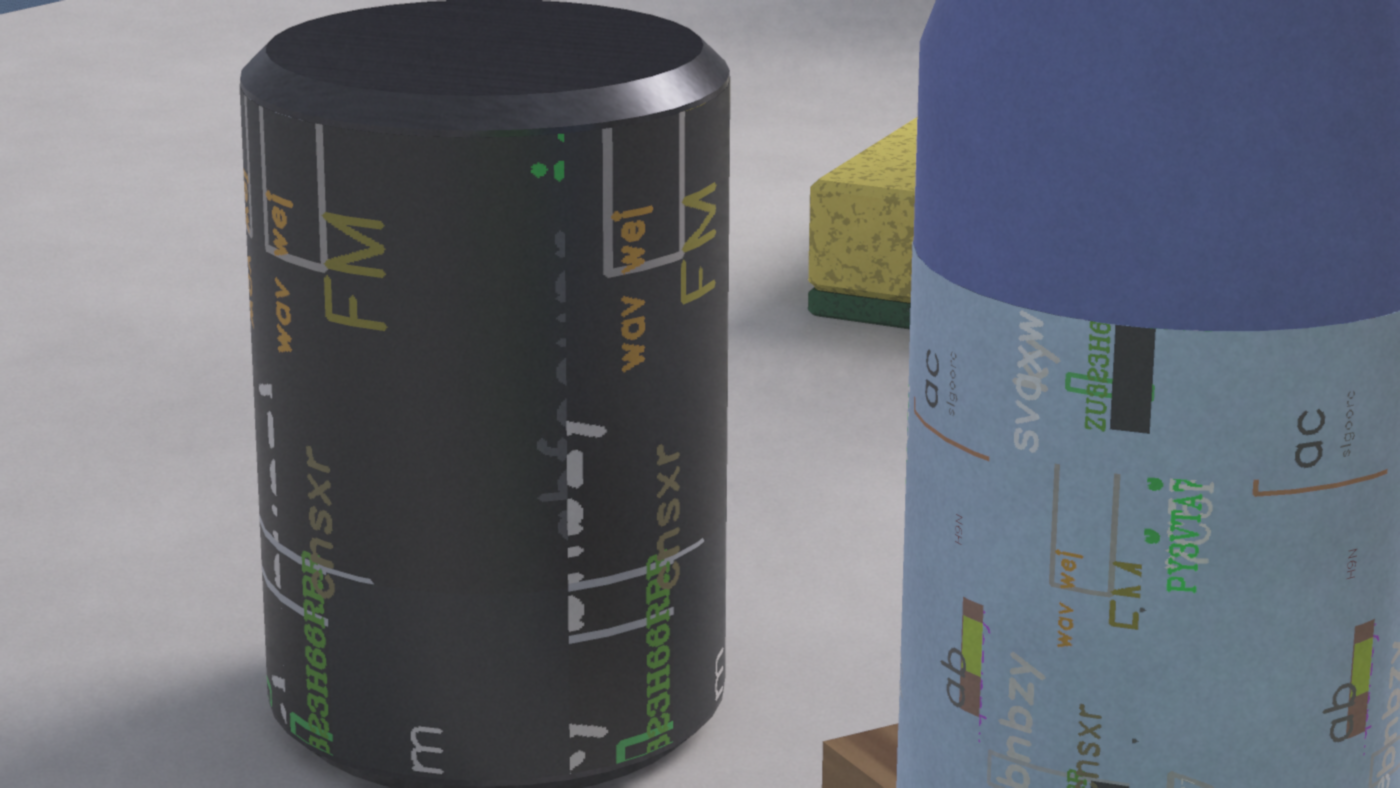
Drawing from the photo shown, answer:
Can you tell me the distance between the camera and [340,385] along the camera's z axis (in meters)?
0.442

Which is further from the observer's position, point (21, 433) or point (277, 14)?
point (277, 14)

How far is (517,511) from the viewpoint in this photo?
44.2 centimetres

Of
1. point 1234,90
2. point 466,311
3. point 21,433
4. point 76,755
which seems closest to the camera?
point 1234,90

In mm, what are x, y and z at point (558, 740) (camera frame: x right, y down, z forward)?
(-21, 52, 456)

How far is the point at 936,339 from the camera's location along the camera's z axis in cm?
33.1

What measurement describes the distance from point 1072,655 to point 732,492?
0.261 metres

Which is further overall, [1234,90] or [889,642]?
[889,642]

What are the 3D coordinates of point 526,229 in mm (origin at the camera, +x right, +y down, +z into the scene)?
(-25, -23, 429)

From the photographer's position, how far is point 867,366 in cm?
65.7

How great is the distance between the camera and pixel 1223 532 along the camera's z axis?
0.317 m

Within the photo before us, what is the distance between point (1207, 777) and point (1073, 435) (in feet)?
0.135

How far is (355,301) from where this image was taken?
436 millimetres

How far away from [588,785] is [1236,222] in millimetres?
191

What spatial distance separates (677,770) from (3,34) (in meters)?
0.565

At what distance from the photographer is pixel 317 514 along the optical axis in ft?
1.483

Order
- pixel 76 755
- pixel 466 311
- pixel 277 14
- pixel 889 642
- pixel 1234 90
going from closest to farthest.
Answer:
pixel 1234 90 → pixel 466 311 → pixel 76 755 → pixel 889 642 → pixel 277 14

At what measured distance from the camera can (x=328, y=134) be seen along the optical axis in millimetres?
429

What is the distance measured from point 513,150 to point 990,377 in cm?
12.1

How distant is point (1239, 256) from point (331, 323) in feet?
0.560

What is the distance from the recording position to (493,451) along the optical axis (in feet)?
1.440

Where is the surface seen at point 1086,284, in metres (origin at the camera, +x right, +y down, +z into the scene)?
(0.040, -0.011, 0.312)
